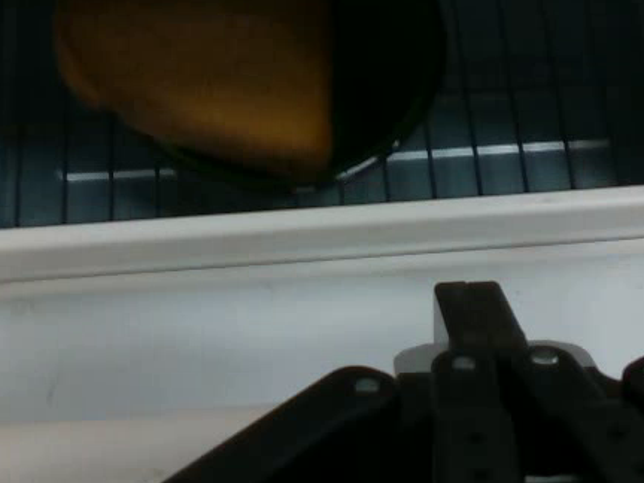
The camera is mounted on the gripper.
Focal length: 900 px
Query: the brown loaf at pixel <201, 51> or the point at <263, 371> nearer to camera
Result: The brown loaf at pixel <201, 51>
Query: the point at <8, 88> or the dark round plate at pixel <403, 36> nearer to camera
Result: The dark round plate at pixel <403, 36>
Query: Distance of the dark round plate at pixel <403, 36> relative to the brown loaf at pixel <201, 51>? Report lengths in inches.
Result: ~3.9 inches
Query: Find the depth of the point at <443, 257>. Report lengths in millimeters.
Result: ~500 millimeters
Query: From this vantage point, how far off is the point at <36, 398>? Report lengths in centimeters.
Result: ~48.8 centimeters
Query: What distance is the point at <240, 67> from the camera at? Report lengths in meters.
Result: ~0.423 meters
